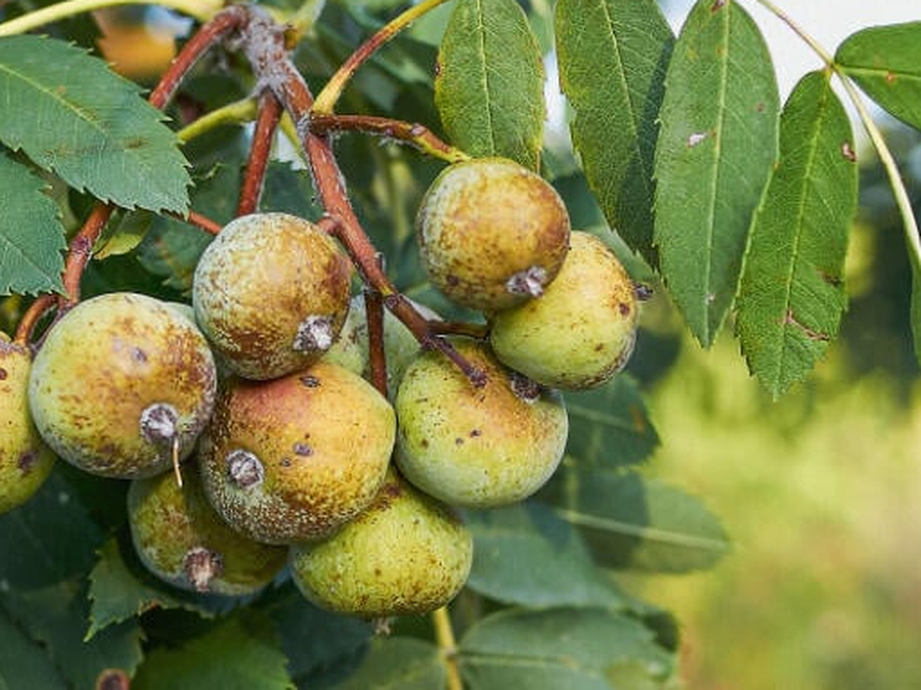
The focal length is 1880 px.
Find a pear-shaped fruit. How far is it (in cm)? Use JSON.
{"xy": [123, 386], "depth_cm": 24.4}
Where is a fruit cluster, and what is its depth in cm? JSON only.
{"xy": [296, 397], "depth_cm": 25.3}
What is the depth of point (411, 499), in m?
0.264
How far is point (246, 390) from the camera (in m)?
0.258
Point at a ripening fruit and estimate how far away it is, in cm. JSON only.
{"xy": [296, 453], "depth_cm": 24.5}
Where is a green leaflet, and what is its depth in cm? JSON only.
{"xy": [712, 157], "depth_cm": 26.5}
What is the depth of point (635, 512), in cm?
35.6
